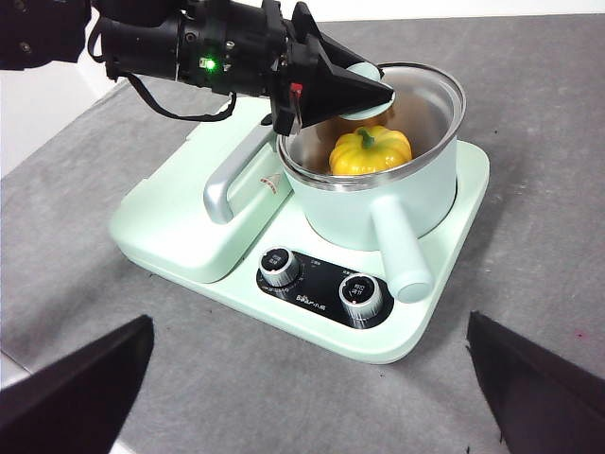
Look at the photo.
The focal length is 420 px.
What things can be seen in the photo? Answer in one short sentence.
A robot gripper, a pale green electric cooker with two knobs, a pot with a handle, and a yellow toy pumpkin are on a grey surface.
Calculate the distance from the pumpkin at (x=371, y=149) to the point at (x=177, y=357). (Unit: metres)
Approximately 0.281 meters.
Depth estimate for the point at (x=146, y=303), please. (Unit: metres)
The camera is 0.490 meters from the point at (x=146, y=303).
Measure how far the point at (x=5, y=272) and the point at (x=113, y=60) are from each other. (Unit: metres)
That's roughly 0.467 meters.
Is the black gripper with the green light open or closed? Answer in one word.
Closed
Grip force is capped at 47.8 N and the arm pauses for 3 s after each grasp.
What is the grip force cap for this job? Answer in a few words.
47.8 N
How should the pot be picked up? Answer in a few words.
Grip it by its side handle.
